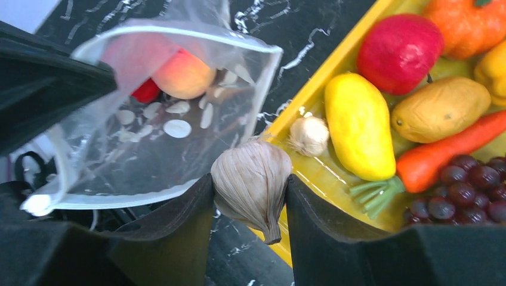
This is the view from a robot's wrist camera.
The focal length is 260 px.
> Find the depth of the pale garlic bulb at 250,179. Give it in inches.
The depth is 5.1 in.
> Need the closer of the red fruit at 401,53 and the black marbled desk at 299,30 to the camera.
The red fruit.
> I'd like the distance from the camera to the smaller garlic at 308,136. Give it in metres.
0.280 m from the camera.
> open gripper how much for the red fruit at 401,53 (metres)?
Probably around 0.070 m.
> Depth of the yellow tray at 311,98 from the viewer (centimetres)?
It's 27.5 cm away.
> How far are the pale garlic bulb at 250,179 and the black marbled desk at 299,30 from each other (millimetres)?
~271 mm
